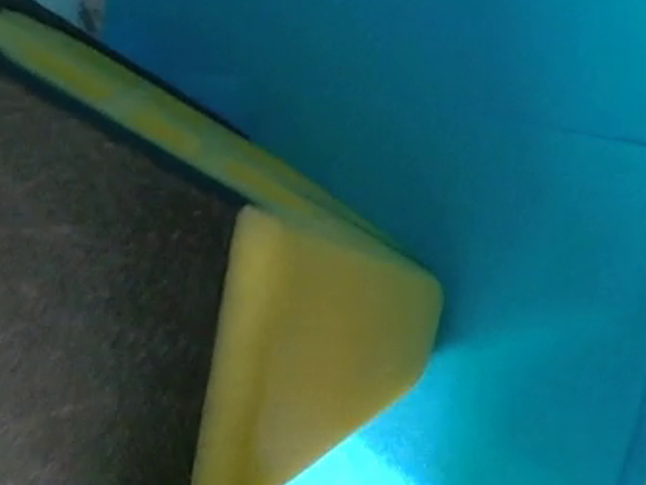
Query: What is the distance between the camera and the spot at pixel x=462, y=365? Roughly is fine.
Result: ~10 cm
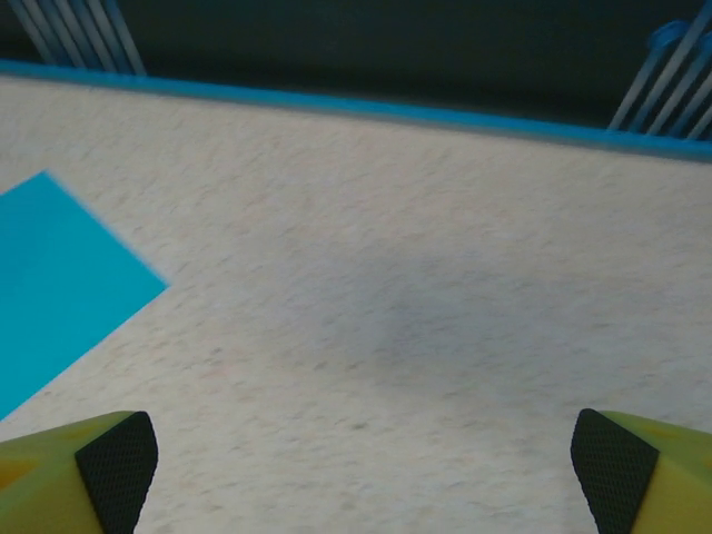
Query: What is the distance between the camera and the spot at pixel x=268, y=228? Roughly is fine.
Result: ~35 cm
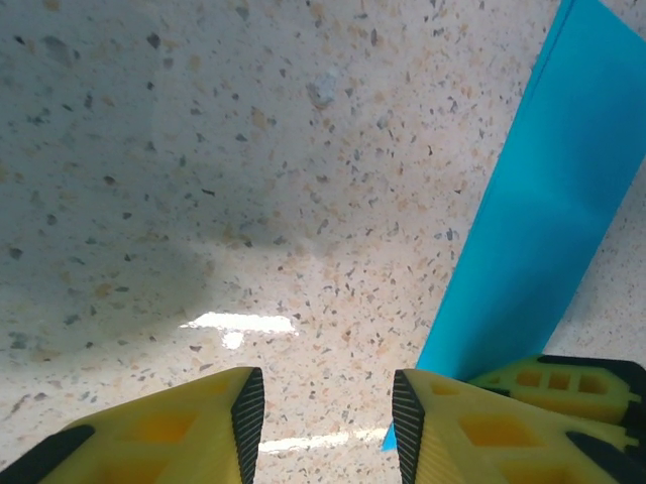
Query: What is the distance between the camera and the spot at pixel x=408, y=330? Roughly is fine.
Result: ~15 cm
